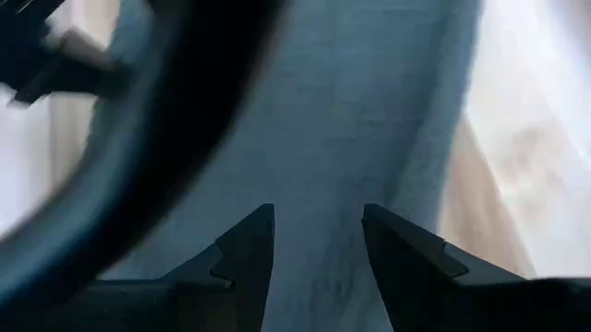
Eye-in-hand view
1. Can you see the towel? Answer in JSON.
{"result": true}
